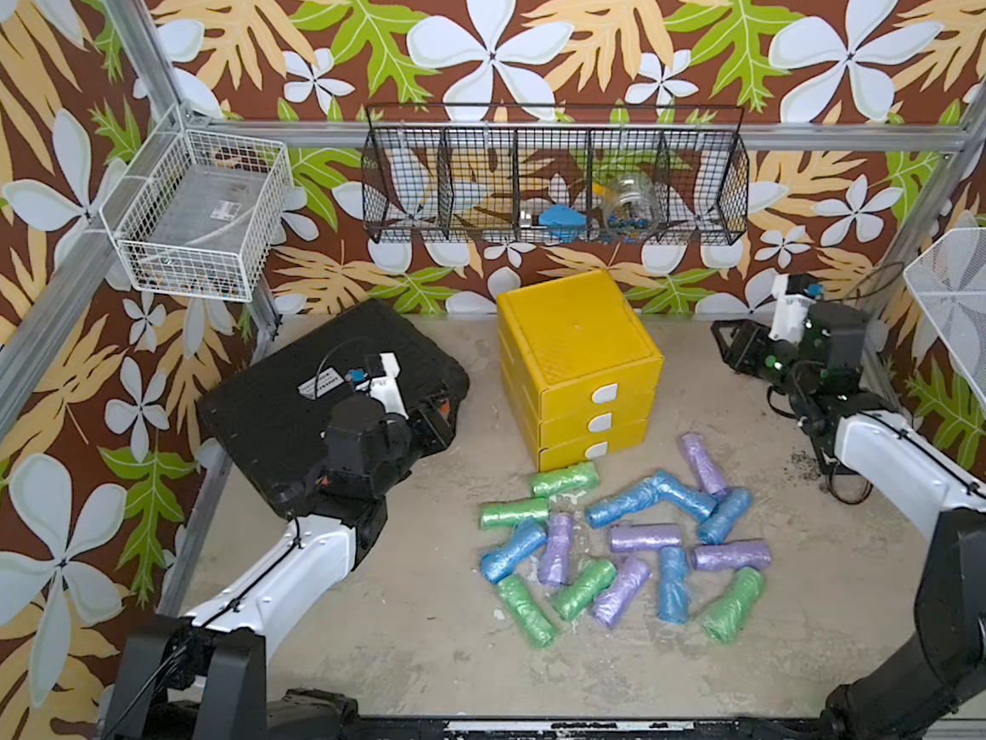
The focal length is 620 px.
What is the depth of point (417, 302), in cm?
125.2
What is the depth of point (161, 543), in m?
0.923
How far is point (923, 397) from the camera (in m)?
1.099
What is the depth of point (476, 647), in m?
0.846
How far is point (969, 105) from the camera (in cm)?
93.3
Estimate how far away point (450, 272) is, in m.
1.191
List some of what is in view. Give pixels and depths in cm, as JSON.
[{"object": "clear jar in basket", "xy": [631, 207], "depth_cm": 99.6}, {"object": "white wire basket", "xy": [200, 212], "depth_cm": 87.4}, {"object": "black wire basket", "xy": [481, 175], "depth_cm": 99.4}, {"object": "blue object in basket", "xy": [563, 222], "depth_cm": 96.2}]
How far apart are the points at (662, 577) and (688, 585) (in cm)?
3.9
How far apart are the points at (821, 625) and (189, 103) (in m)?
1.184
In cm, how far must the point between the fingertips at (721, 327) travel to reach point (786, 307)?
11.0
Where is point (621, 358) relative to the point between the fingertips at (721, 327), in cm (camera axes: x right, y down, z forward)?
-14.9, 4.5, -2.5
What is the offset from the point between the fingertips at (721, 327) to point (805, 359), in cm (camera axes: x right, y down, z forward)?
4.7, 5.3, -17.4
